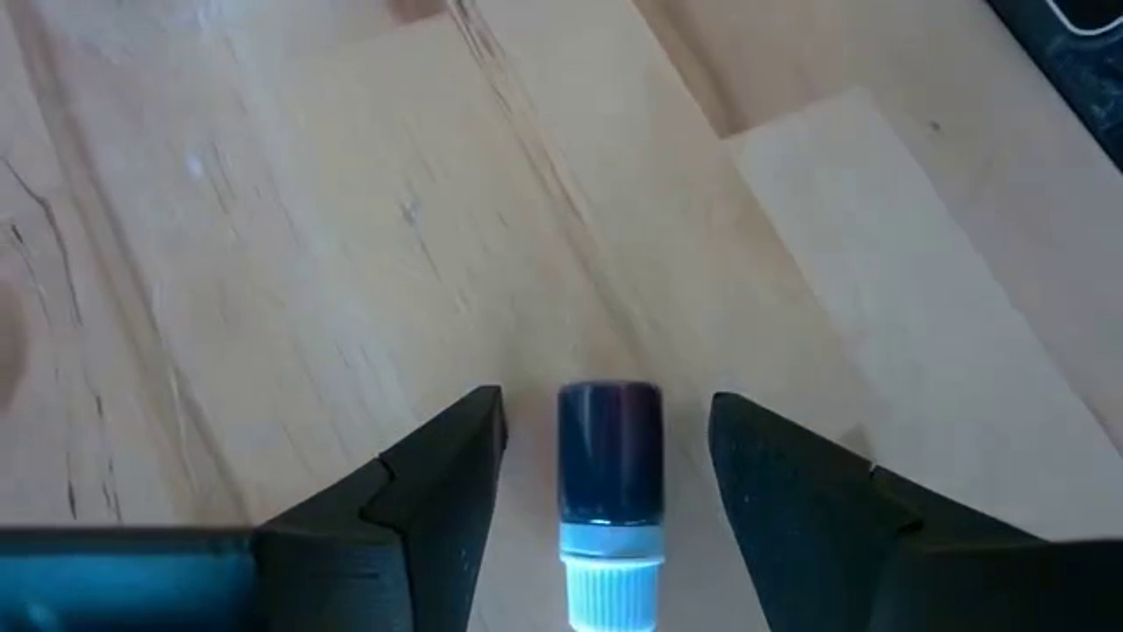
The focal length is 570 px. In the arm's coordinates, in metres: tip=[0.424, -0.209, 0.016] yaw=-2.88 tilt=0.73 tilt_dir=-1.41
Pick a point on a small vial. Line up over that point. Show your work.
Small vial: pixel (609, 411)
Going straight down, the gripper lands at: (617, 419)
Error right in the picture ≈ -0.004 m
Error up in the picture ≈ -0.001 m
Picture right, in the arm's axes = (cos(yaw), sin(yaw)) = (cos(-2.88), sin(-2.88)) = (-0.966, -0.259)
Picture up, in the arm's axes = (-sin(yaw), cos(yaw)) = (0.259, -0.966)
Move = error right × picture right + error up × picture up = -0.004 × (-0.966, -0.259) + (-0.001) × (0.259, -0.966) = (0.004, 0.002) m
Goal = tip + move = (0.424, -0.209) + (0.004, 0.002) = (0.428, -0.207) m
Length of the move = √(0.004² + 0.002²) = 0.004 m
Lined up to begin with (within 0.02 m)? 0.004 < 0.02, so yes
